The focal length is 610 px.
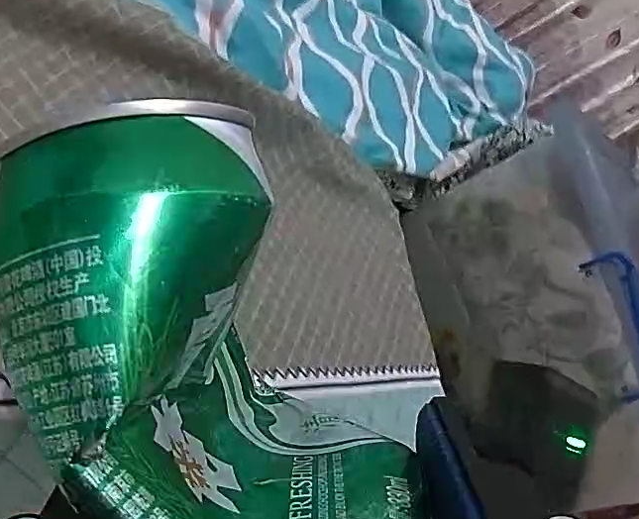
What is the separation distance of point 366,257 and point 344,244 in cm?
2.8

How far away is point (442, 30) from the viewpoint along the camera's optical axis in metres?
0.799

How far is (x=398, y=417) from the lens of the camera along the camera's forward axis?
42.7cm

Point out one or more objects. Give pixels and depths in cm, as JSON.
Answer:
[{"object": "crushed green can", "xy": [194, 399], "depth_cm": 9.9}]

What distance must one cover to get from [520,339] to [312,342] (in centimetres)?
33.0

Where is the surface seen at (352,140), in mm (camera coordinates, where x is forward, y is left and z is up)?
(556, -30, 110)

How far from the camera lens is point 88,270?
0.281ft

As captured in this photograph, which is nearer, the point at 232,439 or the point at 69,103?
the point at 232,439

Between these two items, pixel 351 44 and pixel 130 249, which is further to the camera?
pixel 351 44

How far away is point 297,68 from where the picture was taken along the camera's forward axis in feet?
1.691

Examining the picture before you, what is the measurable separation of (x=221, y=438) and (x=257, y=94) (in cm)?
33.9

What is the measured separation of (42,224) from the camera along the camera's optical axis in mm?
86

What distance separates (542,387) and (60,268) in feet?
0.643

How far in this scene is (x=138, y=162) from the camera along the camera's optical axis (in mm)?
91

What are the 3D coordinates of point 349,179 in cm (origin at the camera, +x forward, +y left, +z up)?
(49.6, -2.4, 6.5)

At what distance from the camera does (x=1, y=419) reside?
0.672 ft

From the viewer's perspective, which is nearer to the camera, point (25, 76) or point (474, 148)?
point (25, 76)

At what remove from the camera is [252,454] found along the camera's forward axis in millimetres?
97
